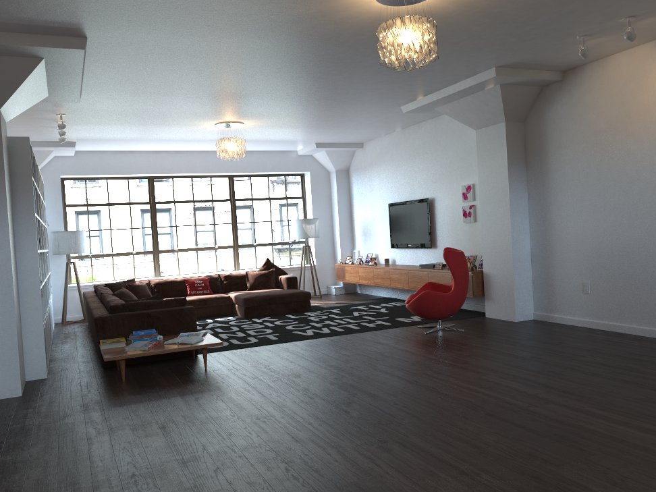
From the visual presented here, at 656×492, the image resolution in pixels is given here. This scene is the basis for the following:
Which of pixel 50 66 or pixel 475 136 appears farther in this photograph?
pixel 475 136

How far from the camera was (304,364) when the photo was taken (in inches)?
232

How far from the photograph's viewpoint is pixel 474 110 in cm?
774

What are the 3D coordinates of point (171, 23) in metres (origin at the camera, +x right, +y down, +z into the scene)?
(-1.23, -1.74, 4.71)

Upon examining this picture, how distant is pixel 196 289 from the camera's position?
1026 cm

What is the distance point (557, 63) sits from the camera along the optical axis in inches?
259

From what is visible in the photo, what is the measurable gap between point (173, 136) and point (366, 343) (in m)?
5.10

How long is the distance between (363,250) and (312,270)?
3.63ft

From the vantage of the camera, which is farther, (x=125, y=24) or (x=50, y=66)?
(x=50, y=66)

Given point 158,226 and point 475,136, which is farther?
point 158,226

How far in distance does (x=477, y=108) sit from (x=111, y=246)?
711 cm

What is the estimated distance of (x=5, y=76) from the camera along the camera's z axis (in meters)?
5.10

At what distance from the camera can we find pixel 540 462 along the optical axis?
316 cm

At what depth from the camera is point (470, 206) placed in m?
8.74

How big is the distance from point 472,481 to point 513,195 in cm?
522

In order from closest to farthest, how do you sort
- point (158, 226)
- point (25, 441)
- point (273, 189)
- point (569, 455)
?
point (569, 455) → point (25, 441) → point (158, 226) → point (273, 189)

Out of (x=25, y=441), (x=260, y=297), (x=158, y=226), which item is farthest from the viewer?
(x=158, y=226)

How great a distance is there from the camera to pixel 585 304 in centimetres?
692

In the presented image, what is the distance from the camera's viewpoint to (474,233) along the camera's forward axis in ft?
28.6

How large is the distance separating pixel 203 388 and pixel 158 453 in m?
1.54

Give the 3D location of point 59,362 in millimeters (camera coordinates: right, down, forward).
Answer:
(-3053, 1321, 6843)

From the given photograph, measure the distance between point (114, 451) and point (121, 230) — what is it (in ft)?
26.4

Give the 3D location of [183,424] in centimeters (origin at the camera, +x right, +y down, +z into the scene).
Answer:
(-102, 126, 421)
